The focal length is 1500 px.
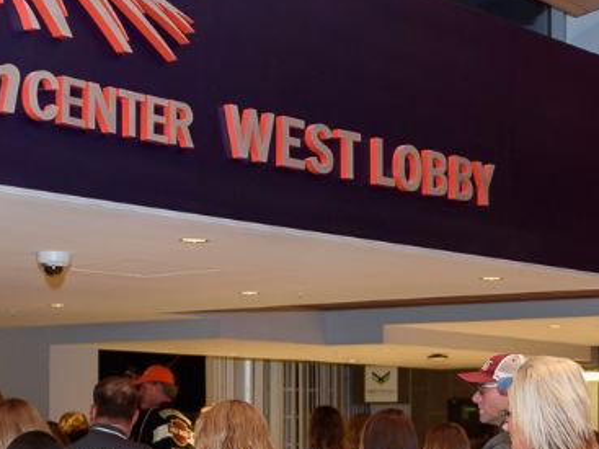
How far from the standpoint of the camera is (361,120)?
21.7ft

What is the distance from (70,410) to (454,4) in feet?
20.8

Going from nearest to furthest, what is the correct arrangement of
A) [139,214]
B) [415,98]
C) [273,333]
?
[139,214] < [415,98] < [273,333]

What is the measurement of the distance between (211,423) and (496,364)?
892mm

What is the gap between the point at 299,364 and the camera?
17108 mm

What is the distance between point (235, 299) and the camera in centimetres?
971

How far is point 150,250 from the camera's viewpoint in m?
6.75

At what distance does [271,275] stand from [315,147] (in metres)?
1.77

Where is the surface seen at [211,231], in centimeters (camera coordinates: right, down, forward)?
(-36, 3, 612)

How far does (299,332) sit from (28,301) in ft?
9.47

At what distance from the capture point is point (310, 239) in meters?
6.45

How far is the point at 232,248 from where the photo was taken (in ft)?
22.1

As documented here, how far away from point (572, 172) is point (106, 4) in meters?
3.46

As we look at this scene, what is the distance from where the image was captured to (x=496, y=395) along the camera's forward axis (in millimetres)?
4584

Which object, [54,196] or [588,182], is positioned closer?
[54,196]

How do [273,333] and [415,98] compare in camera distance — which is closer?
[415,98]

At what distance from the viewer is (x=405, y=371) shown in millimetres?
18214

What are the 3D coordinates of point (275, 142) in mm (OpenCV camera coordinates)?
(-99, -331, 6129)

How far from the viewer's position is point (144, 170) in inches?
218

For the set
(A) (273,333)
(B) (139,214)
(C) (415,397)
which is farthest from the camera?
(C) (415,397)

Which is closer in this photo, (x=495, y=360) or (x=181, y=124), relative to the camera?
(x=495, y=360)

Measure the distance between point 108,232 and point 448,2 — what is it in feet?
6.94

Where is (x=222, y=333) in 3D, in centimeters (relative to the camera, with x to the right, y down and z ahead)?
(-57, 82, 1121)
